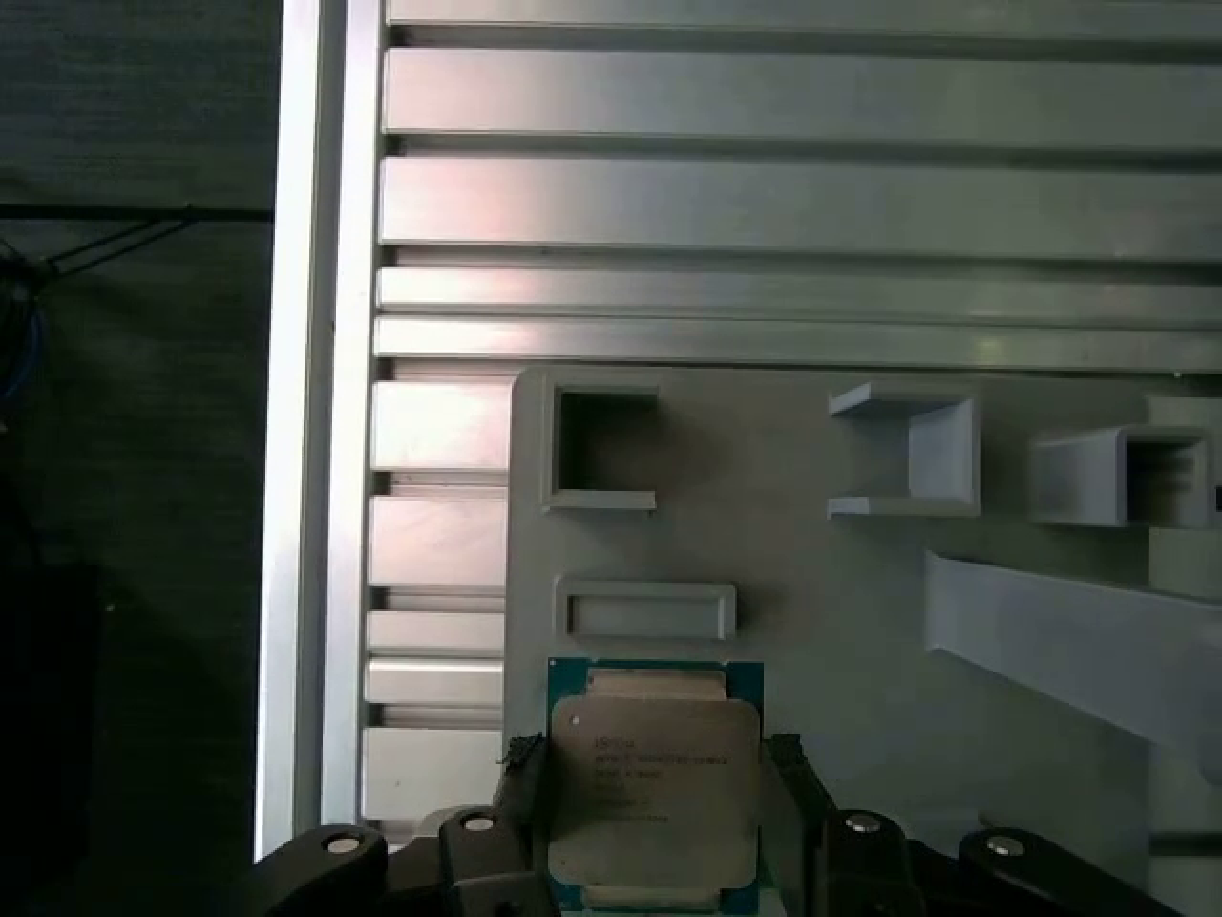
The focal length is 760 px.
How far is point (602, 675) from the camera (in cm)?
16.1
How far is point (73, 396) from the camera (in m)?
1.114
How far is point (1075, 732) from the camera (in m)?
0.253
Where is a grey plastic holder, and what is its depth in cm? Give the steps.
Location: (1117, 476)
Edge pixels: (1121, 426), (1121, 526)
Span in the image = 526 - 426 = 100 px
Real span ~ 2.9 cm
Depth = focal length * real span / span in the image = 760 * 2.9 / 100 = 22.0 cm
